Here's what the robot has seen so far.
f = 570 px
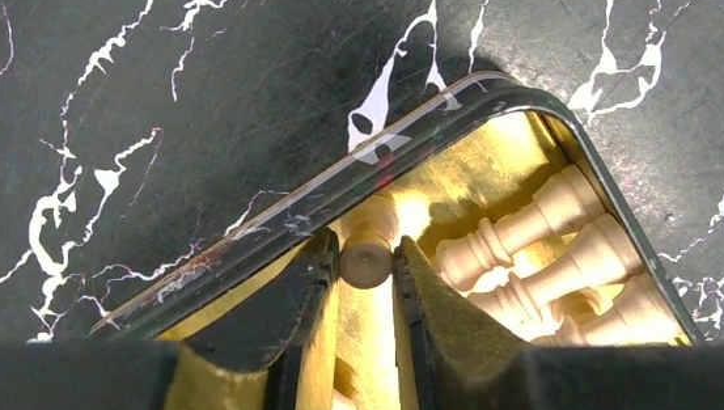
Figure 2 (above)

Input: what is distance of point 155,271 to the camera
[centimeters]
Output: around 18.7 centimeters
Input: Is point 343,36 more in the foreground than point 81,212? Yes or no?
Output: yes
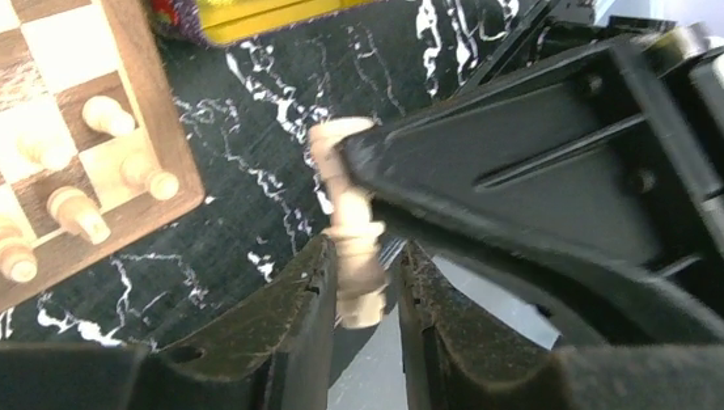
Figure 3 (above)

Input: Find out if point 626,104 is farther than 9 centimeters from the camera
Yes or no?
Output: yes
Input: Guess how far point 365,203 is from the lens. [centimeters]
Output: around 14.8 centimeters
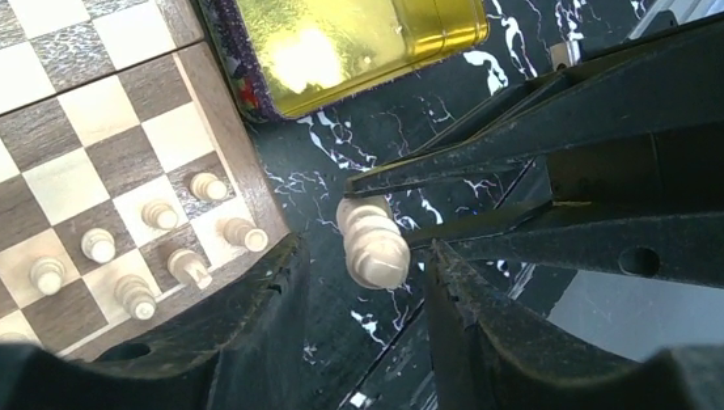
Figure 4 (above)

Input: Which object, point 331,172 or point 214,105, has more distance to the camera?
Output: point 331,172
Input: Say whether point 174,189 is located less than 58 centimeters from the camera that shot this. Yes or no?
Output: yes
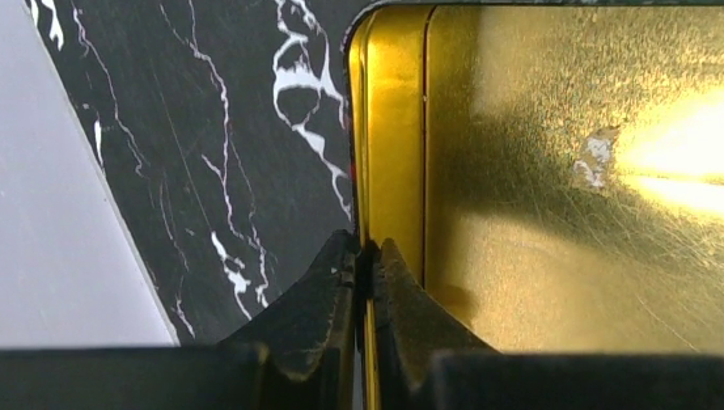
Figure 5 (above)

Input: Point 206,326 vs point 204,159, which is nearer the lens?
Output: point 204,159
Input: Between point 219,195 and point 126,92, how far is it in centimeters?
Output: around 5.5 centimeters
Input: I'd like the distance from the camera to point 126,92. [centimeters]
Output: around 21.9 centimeters
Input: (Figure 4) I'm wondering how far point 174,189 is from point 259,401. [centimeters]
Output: around 24.9 centimeters
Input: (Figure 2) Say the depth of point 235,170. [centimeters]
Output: around 17.4 centimeters
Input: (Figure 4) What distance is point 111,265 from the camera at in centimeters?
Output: around 30.3 centimeters
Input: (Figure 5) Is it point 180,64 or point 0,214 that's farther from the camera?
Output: point 0,214
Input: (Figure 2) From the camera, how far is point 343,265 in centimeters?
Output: around 13.5 centimeters
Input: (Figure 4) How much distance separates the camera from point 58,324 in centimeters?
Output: around 29.3 centimeters
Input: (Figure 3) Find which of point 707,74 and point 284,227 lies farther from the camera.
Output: point 284,227
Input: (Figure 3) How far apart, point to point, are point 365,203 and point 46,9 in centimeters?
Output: around 17.5 centimeters
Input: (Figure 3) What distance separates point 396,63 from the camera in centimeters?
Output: around 42.3 centimeters
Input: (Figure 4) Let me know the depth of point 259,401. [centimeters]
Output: around 8.5 centimeters
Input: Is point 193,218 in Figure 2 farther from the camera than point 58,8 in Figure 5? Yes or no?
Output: no
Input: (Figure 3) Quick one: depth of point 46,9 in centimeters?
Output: around 23.1 centimeters
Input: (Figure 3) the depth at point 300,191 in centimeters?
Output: around 39.7 centimeters
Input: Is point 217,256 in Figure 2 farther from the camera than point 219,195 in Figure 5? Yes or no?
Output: no
